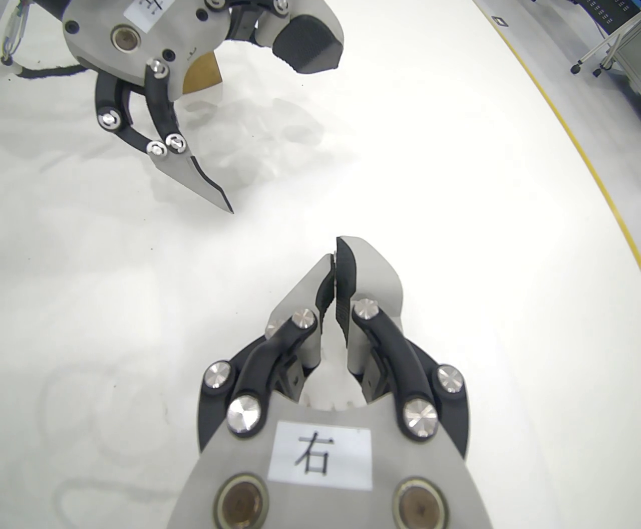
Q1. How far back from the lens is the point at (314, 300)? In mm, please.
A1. 94 mm

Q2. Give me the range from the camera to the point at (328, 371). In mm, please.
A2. 144 mm

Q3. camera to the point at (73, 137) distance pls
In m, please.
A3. 0.174 m

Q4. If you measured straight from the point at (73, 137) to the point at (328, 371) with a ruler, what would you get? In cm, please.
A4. 26.3 cm

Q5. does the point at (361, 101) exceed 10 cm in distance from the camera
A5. Yes

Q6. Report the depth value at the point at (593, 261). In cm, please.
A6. 20.0 cm

